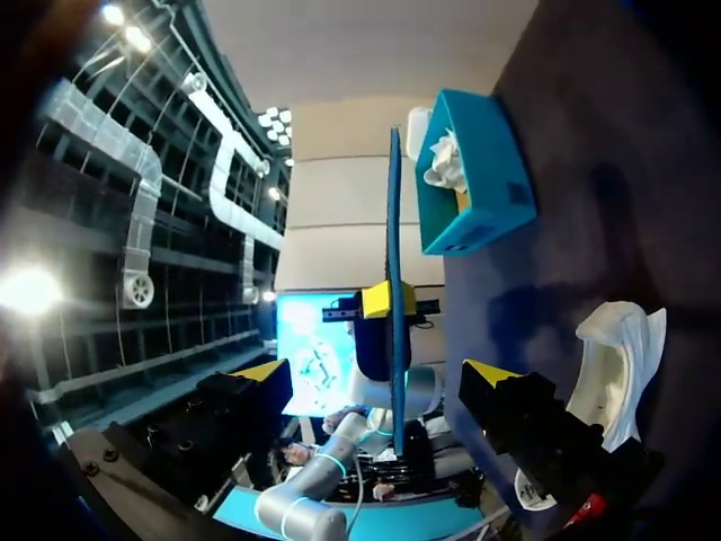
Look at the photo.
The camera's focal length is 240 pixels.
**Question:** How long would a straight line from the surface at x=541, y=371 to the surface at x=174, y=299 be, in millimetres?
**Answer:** 5272

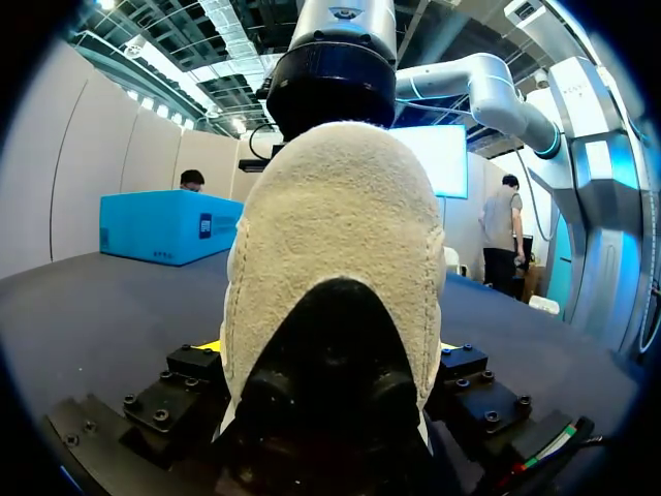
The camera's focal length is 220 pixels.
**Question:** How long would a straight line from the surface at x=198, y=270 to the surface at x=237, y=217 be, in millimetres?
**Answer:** 328

